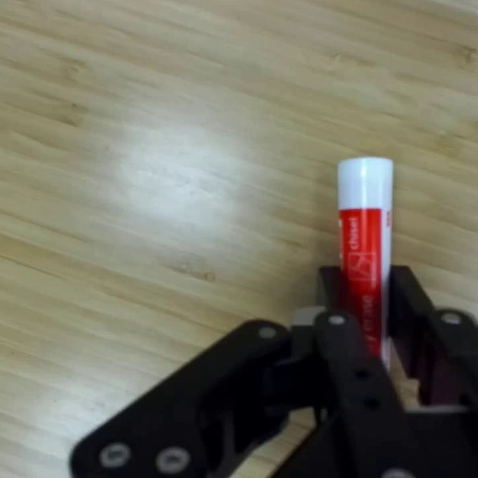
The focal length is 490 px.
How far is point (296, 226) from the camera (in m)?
0.177
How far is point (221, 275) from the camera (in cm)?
17.7
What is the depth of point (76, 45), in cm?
17.9
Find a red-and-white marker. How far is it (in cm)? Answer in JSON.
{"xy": [363, 232], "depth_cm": 15.7}
